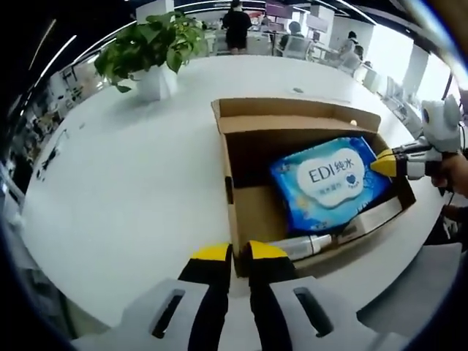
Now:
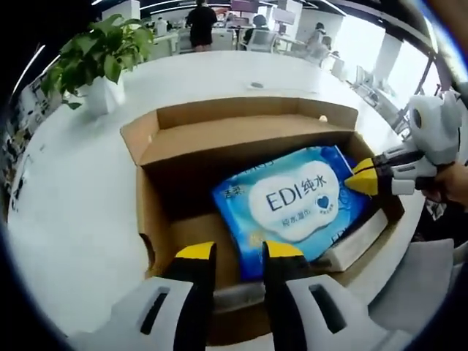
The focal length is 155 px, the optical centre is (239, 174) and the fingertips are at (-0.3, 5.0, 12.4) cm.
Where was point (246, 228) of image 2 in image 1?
[294, 193]
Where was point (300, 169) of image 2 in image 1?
[333, 153]
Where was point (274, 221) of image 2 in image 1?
[314, 190]
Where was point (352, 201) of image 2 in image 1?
[375, 182]
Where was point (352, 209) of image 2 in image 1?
[374, 188]
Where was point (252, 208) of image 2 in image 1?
[298, 179]
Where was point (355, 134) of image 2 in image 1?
[378, 135]
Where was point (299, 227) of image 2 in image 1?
[332, 196]
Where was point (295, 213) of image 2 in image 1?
[329, 185]
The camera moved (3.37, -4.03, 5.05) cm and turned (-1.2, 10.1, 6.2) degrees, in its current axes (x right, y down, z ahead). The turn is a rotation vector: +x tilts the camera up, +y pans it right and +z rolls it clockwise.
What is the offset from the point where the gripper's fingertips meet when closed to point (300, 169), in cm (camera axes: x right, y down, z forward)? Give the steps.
In image 1: (333, 153)
Lens distortion: too large to triangulate
Depth ≈ 16.3 cm
Right of the camera ≈ 6.7 cm
Down from the camera ≈ -0.5 cm
Offset = (right, down, depth) − fingertips = (6.7, -0.5, 16.3) − (-0.3, 5.0, 12.4) = (7.0, -5.5, 3.9) cm
Is that point where the fingertips would close? no
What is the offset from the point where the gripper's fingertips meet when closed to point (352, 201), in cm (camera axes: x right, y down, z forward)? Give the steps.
In image 1: (375, 182)
Lens distortion: too large to triangulate
Depth ≈ 14.9 cm
Right of the camera ≈ 13.8 cm
Down from the camera ≈ 3.3 cm
Offset = (right, down, depth) − fingertips = (13.8, 3.3, 14.9) − (-0.3, 5.0, 12.4) = (14.1, -1.7, 2.5) cm
Is that point where the fingertips would close? no
